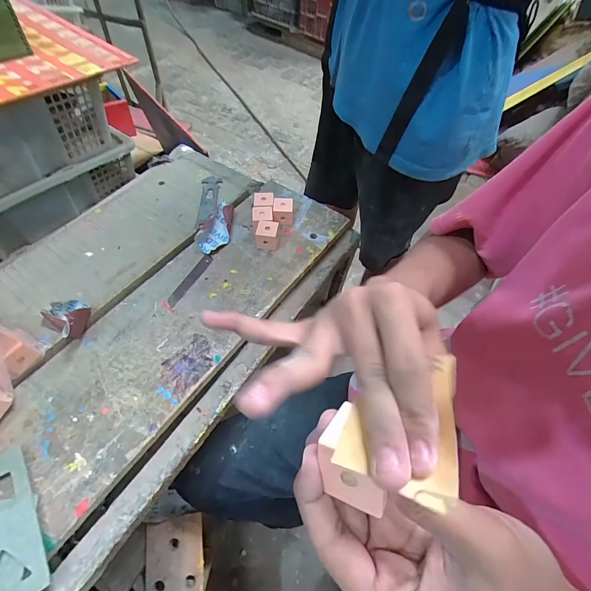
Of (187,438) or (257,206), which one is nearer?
(187,438)

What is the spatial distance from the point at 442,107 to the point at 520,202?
234 mm

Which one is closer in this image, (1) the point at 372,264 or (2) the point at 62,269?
(2) the point at 62,269

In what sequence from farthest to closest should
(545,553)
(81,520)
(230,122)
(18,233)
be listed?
1. (230,122)
2. (18,233)
3. (81,520)
4. (545,553)

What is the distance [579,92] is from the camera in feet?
4.628

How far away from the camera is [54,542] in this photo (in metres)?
0.316

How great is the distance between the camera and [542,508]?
22.1 cm

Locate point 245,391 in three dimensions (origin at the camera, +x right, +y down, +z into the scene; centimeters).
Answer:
(-2.0, 3.8, 13.2)

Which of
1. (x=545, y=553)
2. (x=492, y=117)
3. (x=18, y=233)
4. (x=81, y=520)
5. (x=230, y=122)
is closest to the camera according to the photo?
(x=545, y=553)

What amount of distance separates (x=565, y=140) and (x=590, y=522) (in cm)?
25.1

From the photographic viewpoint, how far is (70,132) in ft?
2.148

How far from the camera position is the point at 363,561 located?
0.144 metres

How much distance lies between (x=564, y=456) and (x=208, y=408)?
0.346 metres

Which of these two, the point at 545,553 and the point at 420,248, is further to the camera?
the point at 420,248

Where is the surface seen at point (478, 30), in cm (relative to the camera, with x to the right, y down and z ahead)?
(21.5, -31.2, 38.7)

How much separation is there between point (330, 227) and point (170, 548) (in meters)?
0.601

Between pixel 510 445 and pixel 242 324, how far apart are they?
208mm

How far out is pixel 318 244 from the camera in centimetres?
52.7

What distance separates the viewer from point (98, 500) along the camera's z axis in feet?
1.106

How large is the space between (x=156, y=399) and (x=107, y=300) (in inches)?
6.48

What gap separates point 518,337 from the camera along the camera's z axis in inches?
9.28

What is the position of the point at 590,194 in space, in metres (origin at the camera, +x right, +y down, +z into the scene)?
(0.182, -0.063, 0.203)

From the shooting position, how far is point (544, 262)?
0.769 ft
